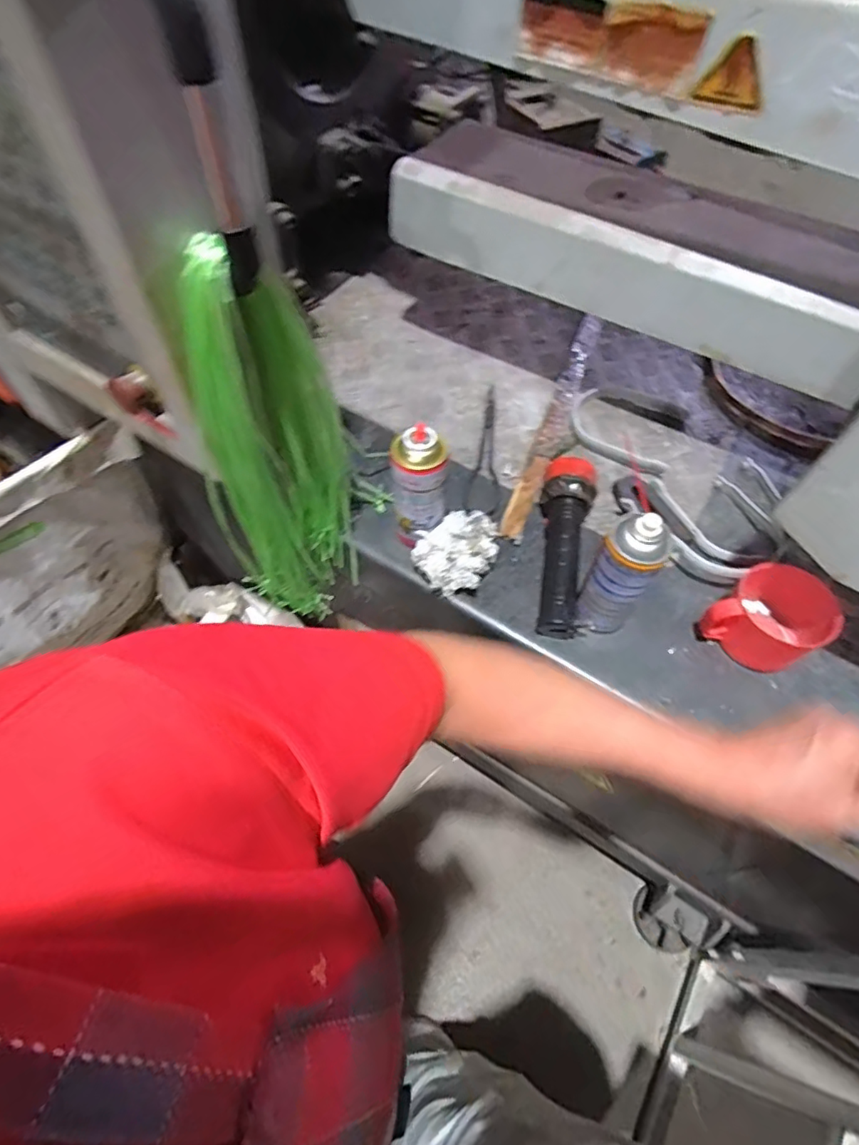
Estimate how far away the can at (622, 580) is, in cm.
59.8
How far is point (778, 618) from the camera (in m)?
0.595
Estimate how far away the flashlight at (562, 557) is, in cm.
69.3
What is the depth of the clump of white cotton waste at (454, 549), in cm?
69.8
